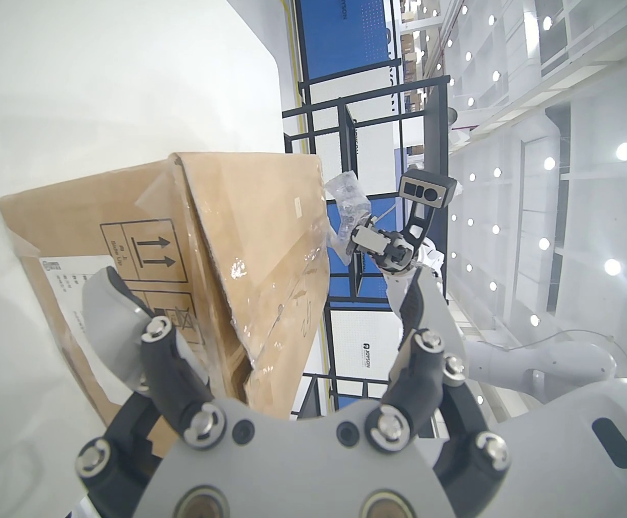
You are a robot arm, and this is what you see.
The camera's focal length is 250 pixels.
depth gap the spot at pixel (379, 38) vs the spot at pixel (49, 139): 2475 mm
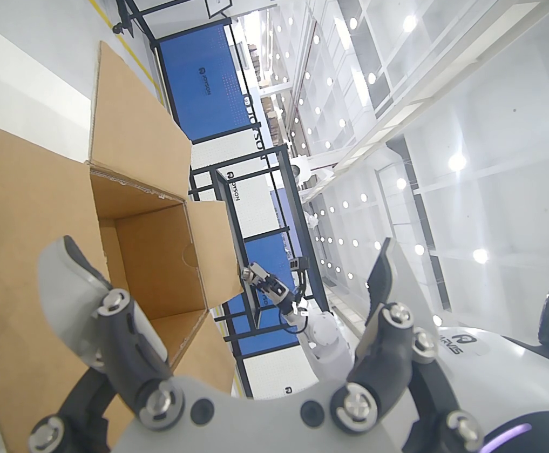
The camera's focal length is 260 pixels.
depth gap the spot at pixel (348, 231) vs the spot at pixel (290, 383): 3341 mm
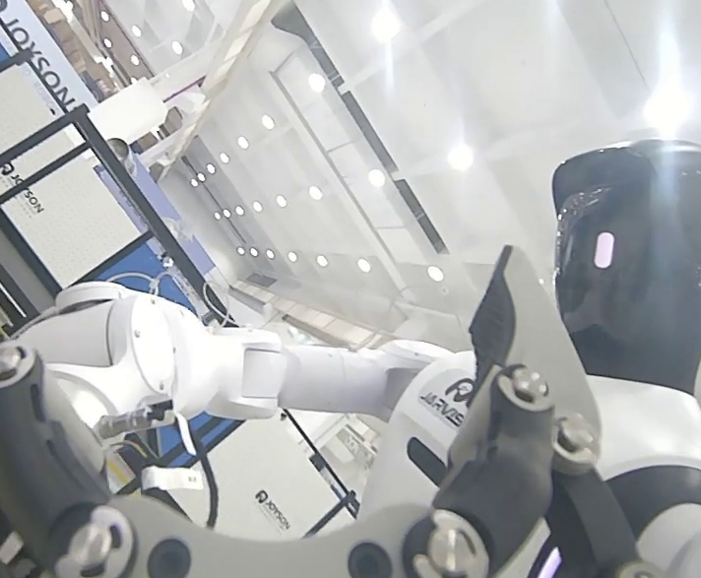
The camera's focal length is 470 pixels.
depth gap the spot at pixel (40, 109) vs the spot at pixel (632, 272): 2156 mm
